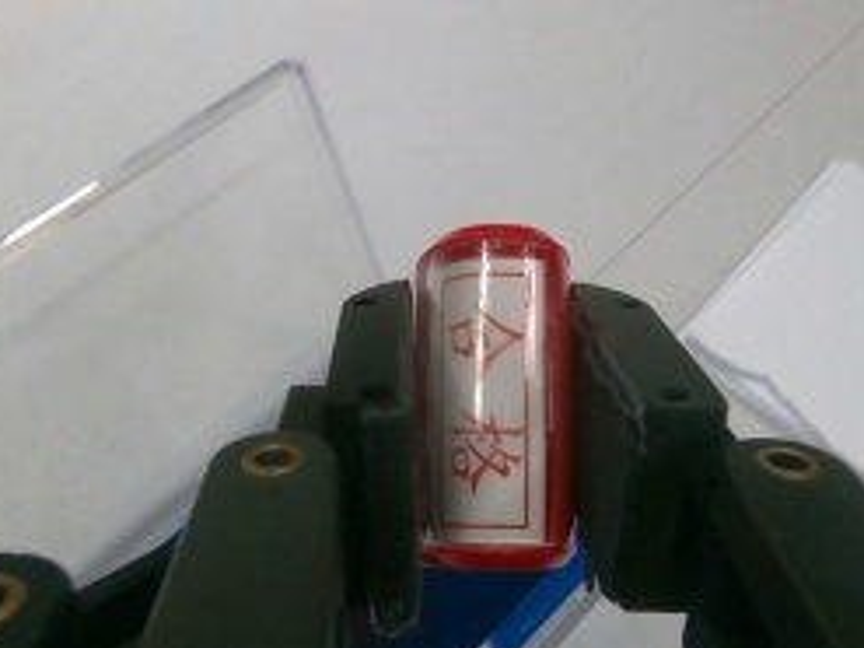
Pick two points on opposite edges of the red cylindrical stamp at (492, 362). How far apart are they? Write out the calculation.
Actual size ≈ 4.7 cm
Edges: (491, 225), (496, 568)
Apparent size = √((496 − 491)² + (568 − 225)²) = 343 px
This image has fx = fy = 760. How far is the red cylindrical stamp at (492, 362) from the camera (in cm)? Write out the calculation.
Depth = focal length × actual size / apparent size = 760 × 4.7 / 343 = 10.4 cm
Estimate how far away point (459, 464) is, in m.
0.102
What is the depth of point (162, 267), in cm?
24.6
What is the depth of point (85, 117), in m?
0.272
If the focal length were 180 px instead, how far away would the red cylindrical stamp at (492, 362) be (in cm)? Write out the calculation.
Depth = focal length × actual size / apparent size = 180 × 4.7 / 343 = 2.5 cm
